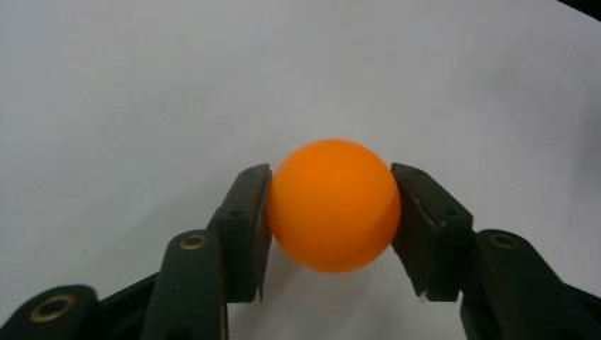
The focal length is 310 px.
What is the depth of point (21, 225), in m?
0.113
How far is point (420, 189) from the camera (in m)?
0.078
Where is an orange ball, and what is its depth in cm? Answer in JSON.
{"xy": [335, 197], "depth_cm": 6.7}
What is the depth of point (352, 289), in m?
0.125
